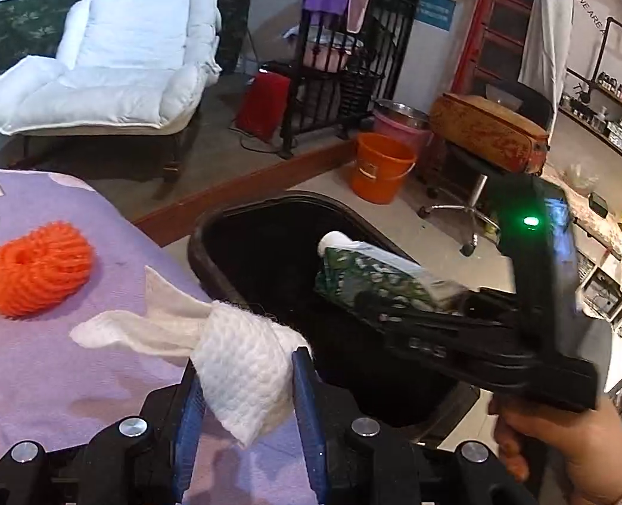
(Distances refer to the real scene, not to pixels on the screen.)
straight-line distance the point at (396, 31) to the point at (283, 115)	111 cm.
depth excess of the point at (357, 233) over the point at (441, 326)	26 cm.
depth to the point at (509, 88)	152 cm.
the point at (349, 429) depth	8 cm.
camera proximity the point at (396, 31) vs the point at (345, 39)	The point at (345, 39).
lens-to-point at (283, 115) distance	145 cm.
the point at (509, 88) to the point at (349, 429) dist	196 cm.
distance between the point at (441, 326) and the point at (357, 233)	27 cm.
